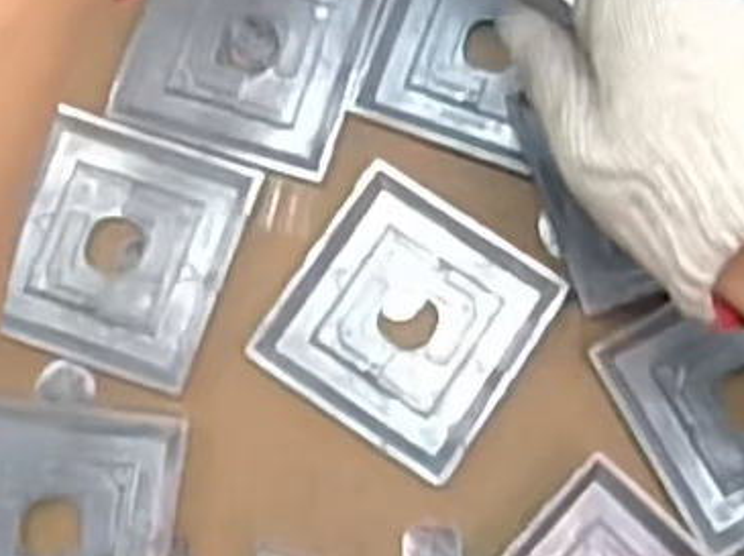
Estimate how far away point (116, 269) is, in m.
0.486
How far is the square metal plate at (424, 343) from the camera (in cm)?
48.1
